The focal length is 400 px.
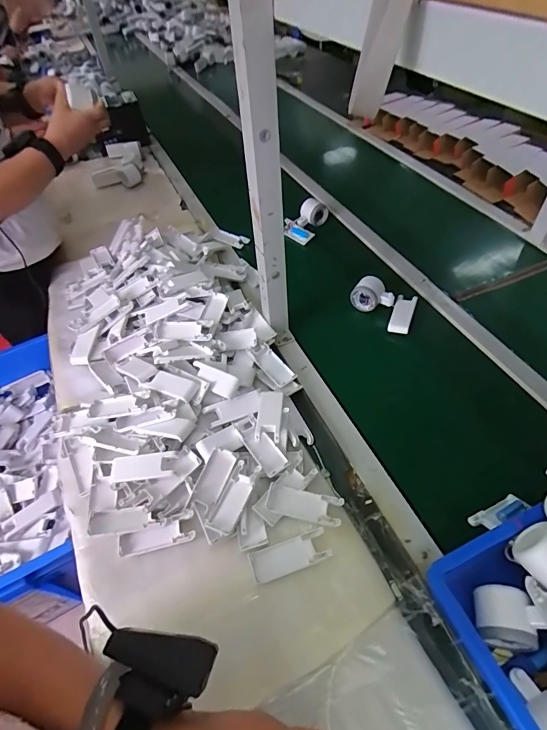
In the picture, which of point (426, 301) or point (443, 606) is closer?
point (443, 606)

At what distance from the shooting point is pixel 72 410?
70.4 cm

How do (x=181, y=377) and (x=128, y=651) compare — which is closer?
(x=128, y=651)

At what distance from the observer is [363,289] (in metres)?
0.83

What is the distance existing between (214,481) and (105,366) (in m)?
0.33

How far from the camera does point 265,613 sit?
1.586 ft

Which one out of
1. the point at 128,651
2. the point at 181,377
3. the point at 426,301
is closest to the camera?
the point at 128,651

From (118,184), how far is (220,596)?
1.20 m

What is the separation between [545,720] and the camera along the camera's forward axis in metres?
0.39

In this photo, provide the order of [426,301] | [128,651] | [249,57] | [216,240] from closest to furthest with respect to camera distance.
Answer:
[128,651]
[249,57]
[426,301]
[216,240]

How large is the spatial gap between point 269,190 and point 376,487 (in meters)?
0.47

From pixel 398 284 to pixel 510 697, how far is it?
2.218 ft

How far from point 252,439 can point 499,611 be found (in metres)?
0.36

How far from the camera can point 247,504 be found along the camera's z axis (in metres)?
0.56

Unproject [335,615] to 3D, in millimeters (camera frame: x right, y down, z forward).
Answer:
(74, 298, 479)

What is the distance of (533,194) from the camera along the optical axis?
1042mm

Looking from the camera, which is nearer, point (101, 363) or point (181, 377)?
point (181, 377)

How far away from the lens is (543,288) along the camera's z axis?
0.84 meters

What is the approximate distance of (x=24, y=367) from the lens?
91.4 centimetres

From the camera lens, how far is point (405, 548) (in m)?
0.54

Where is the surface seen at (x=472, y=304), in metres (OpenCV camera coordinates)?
(0.431, -0.131, 0.873)

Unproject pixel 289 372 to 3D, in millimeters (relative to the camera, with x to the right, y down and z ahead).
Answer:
(28, 13, 710)

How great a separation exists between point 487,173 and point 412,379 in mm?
714
